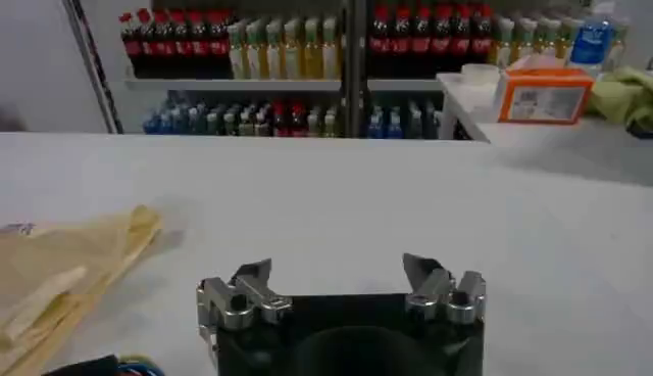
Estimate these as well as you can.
**Question:** camera to the spot at pixel (45, 300) distance pls
Reply in plain English.
**Answer:** The depth of the spot at pixel (45, 300) is 11.9 inches.

**Question:** Not the pixel distance, the real one: how far is the spot at pixel (541, 57) from the spot at pixel (223, 38)? Reply in plain English.
**Answer:** The distance of the spot at pixel (541, 57) from the spot at pixel (223, 38) is about 42.3 inches.

**Question:** how far between the spot at pixel (8, 220) and the spot at pixel (73, 200)
Reply in plain English.
**Answer:** The straight-line distance between the spot at pixel (8, 220) and the spot at pixel (73, 200) is 2.7 inches.

**Question:** Tell me how far into the scene the spot at pixel (8, 220) sits, measured from the camera. Reply in plain English.
**Answer:** From the viewpoint of this photo, the spot at pixel (8, 220) is 16.2 inches away.

